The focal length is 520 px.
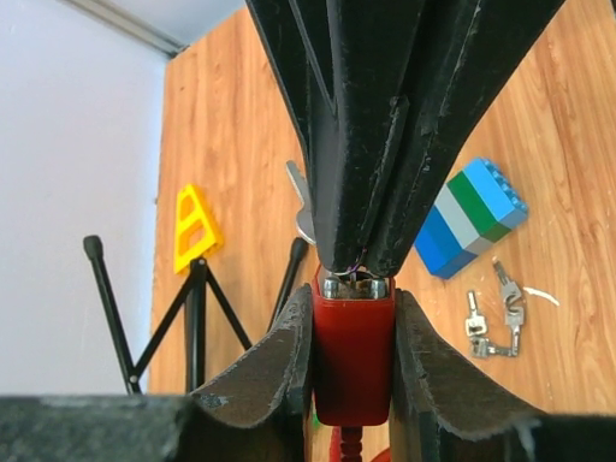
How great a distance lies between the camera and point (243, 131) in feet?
2.498

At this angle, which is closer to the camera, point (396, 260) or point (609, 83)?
point (396, 260)

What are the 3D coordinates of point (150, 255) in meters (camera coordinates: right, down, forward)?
(-0.251, 0.040, 0.872)

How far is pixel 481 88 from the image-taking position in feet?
0.273

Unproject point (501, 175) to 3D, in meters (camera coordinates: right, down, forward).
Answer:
(0.172, -0.050, 0.449)

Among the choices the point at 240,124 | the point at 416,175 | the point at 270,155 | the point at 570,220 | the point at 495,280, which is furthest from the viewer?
the point at 240,124

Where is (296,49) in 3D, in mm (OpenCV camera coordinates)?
(-2, -40, 115)

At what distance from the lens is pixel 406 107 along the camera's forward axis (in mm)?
85

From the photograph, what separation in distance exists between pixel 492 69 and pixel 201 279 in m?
0.576

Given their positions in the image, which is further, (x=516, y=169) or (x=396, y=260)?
(x=516, y=169)

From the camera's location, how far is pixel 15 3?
82.2 centimetres

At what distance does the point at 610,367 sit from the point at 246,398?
0.386 m

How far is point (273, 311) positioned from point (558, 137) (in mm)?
350

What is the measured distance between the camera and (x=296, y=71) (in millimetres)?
116

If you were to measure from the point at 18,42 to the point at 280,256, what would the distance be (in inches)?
20.62

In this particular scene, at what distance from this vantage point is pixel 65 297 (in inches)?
29.95

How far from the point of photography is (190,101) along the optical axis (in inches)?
34.86

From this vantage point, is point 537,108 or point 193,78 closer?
point 537,108

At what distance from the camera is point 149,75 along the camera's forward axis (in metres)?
0.965

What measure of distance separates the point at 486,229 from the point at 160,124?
2.255 feet

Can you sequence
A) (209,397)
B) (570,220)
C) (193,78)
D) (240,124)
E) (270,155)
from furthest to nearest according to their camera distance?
(193,78), (240,124), (270,155), (570,220), (209,397)

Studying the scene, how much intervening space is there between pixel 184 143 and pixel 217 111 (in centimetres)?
8.5

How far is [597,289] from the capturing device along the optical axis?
15.25 inches
